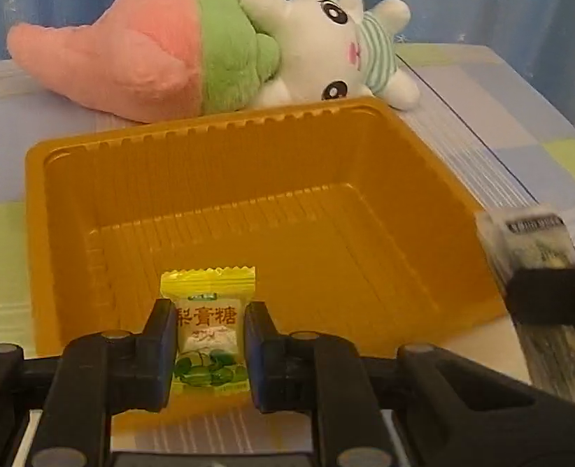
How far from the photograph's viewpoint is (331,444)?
69 mm

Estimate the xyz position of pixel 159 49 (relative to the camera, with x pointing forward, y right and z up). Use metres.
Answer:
(0.360, -0.092, 0.136)

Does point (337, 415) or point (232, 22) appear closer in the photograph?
point (337, 415)

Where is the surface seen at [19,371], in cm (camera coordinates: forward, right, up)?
(8.7, -5.0, -2.7)

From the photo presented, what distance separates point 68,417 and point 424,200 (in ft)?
1.060

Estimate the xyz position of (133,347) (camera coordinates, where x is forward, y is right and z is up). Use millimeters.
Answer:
(105, -32, -24)

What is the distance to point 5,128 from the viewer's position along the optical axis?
430 mm

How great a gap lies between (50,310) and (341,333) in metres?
0.177

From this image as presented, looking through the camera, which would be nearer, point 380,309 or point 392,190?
point 380,309

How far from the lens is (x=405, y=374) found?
95 millimetres

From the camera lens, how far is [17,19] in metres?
0.538

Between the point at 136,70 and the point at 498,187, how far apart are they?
329 millimetres

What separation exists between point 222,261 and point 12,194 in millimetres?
180

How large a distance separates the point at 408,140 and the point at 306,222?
3.83 inches

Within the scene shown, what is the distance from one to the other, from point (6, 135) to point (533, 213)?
43.2 cm

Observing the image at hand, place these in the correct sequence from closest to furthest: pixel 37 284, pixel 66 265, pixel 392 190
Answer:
1. pixel 37 284
2. pixel 66 265
3. pixel 392 190

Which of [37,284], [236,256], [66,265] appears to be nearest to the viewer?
[37,284]

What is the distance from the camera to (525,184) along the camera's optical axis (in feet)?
1.522

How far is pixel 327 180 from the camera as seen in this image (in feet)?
1.379

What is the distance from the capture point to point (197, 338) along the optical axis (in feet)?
0.487

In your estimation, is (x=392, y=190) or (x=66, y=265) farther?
(x=392, y=190)

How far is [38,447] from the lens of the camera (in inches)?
2.41

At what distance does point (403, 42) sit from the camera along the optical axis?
2.289 ft
